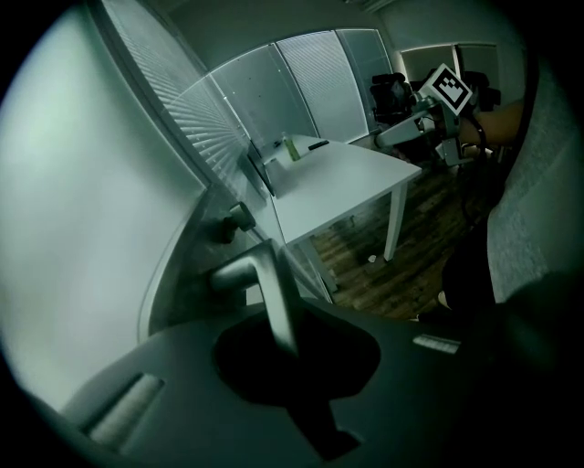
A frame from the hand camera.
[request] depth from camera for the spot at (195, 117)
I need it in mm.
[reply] about 282 mm
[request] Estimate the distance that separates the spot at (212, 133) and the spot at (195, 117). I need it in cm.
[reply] about 8.4 cm
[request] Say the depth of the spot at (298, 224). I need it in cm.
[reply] about 48.6 cm
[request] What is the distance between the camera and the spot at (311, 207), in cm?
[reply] about 51.7 cm
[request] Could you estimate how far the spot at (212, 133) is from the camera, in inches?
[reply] about 14.3 in
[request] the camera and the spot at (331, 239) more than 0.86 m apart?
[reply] yes
